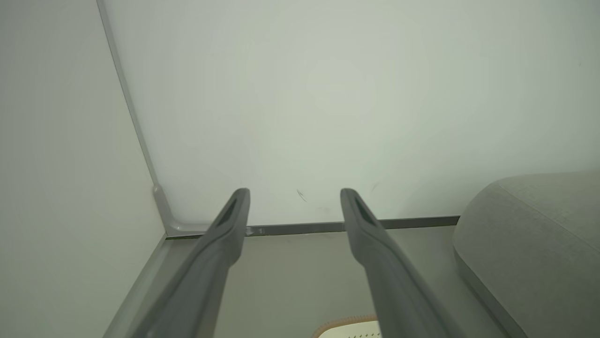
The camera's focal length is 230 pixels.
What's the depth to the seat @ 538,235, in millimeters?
It's 445 millimeters away.
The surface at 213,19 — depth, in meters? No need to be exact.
Its depth is about 0.61 meters.
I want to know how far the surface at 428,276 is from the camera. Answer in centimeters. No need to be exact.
About 74 centimeters from the camera.
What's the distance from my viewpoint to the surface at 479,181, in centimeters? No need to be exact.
Roughly 86 centimeters.
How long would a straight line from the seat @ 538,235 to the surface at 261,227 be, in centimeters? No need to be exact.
Around 81 centimeters.
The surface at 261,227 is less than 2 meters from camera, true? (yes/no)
Yes.
